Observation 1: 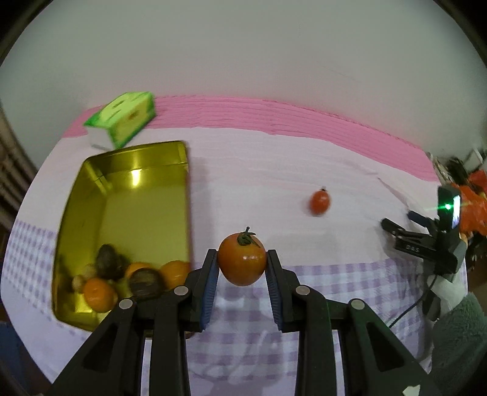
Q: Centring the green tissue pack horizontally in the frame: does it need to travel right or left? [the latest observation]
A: right
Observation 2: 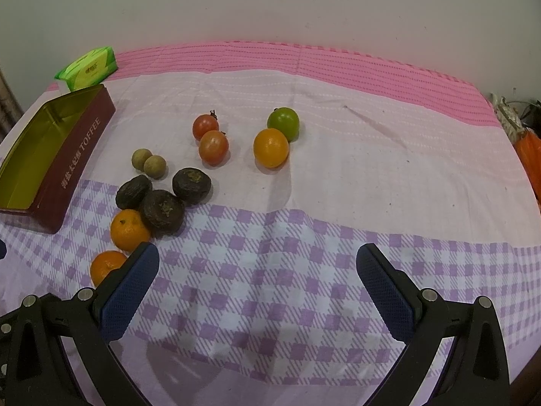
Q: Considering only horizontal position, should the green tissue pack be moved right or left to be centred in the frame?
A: right
